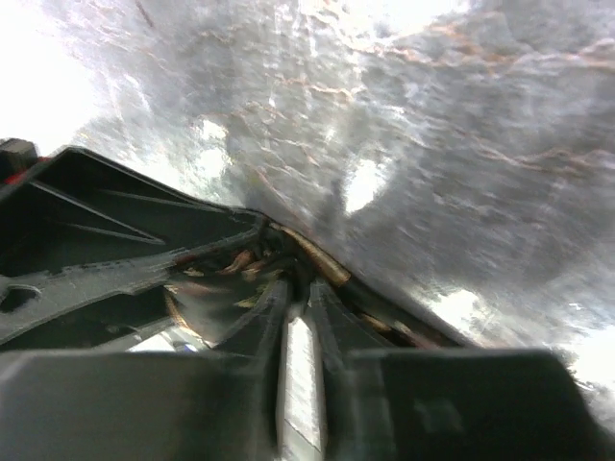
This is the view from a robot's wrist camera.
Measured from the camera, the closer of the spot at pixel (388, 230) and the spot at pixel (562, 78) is the spot at pixel (562, 78).
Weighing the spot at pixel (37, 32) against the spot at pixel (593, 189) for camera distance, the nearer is the spot at pixel (593, 189).
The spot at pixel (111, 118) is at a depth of 7.8 inches.
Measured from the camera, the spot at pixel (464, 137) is 3.2 inches away.
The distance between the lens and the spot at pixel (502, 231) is 3.5 inches.
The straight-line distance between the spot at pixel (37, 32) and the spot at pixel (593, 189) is 9.9 inches.
